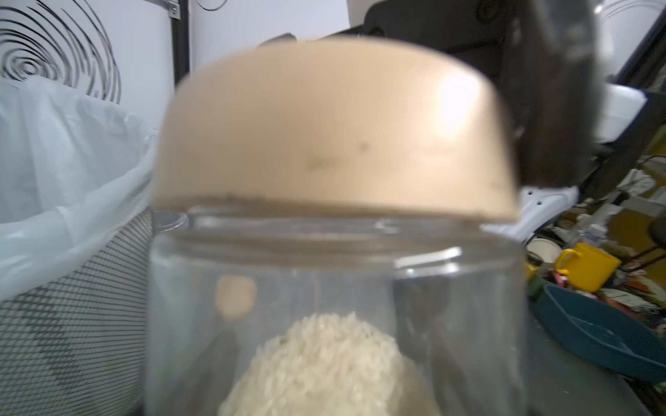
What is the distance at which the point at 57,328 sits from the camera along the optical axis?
125 millimetres

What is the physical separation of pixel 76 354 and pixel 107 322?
0.02 metres

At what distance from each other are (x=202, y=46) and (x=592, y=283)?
1170mm

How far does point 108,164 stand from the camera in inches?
9.03

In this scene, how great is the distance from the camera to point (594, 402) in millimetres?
424

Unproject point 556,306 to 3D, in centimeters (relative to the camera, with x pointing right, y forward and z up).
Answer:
(51.0, 52.1, -20.2)

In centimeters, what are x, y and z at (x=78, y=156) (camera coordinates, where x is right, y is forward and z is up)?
(-24.8, 22.7, 5.0)

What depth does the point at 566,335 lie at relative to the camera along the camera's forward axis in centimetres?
49.6

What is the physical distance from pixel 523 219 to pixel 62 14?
2.754ft

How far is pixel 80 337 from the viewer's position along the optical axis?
14.3cm

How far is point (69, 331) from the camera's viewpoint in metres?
0.13

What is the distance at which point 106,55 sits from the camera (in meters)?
0.49

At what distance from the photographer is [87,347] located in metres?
0.15

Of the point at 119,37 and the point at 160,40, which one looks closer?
the point at 119,37

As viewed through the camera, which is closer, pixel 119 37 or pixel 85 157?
pixel 85 157

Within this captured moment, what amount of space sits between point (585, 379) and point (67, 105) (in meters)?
0.89

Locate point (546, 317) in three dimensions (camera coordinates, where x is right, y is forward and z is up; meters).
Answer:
(0.506, 0.542, -0.234)

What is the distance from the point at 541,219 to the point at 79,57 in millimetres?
866

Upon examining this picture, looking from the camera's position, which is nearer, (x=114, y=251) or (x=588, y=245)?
(x=114, y=251)

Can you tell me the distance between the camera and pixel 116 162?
226mm

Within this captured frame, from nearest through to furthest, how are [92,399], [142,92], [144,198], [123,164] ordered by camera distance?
1. [144,198]
2. [92,399]
3. [123,164]
4. [142,92]

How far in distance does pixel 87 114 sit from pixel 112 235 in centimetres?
18.3

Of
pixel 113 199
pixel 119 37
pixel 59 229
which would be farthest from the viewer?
pixel 119 37
